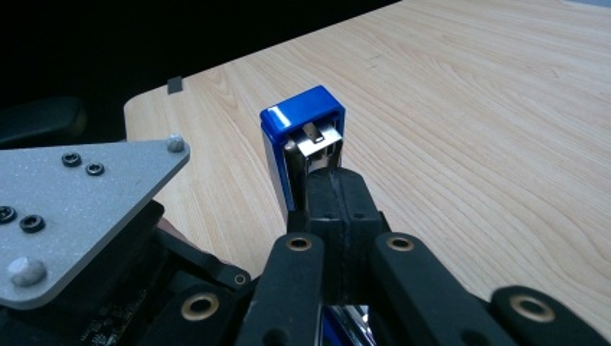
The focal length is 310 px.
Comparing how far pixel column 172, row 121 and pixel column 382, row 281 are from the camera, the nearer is pixel column 382, row 281.
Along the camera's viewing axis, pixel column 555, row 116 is 268 mm out.
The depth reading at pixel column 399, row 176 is 247 mm.
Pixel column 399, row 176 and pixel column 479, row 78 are 170 mm apart.
